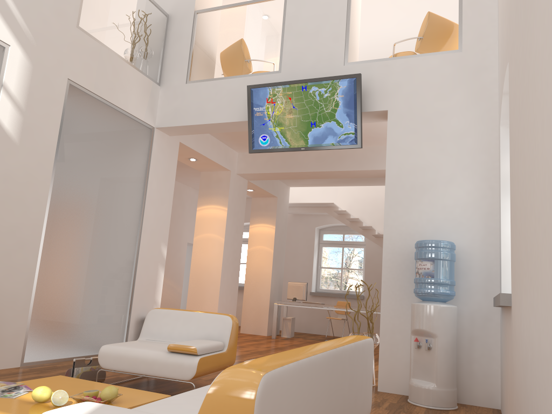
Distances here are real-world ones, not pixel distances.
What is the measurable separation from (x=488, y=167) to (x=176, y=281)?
27.8 ft

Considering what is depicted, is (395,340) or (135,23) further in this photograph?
(135,23)

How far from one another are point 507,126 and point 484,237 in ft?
3.57

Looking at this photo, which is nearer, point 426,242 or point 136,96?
point 426,242

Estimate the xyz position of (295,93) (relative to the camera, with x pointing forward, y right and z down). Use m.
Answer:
(5.56, 0.22, -1.32)

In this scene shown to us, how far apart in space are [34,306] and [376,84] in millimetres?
4339

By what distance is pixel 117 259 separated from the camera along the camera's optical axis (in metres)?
5.89

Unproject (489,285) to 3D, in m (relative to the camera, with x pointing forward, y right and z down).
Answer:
(4.61, 2.06, 0.76)

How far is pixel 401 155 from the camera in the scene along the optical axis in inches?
204

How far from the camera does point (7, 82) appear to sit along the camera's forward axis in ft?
14.7

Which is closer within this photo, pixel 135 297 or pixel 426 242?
pixel 426 242

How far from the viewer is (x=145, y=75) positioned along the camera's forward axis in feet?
20.9

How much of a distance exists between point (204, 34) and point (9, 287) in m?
4.05

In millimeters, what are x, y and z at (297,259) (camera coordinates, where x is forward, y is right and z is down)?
(12180, 556, 1339)

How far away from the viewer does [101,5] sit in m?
5.64

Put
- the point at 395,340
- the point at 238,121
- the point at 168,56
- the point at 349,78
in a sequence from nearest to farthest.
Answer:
the point at 395,340 → the point at 349,78 → the point at 238,121 → the point at 168,56

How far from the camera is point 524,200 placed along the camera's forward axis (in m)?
2.28

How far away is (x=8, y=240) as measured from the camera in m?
4.50

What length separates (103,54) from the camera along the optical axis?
564cm

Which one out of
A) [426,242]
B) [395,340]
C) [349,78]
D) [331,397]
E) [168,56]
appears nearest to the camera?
[331,397]

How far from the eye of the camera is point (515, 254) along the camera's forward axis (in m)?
2.77

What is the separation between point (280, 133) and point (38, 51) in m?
2.68

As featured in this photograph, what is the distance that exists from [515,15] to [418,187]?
2434 mm
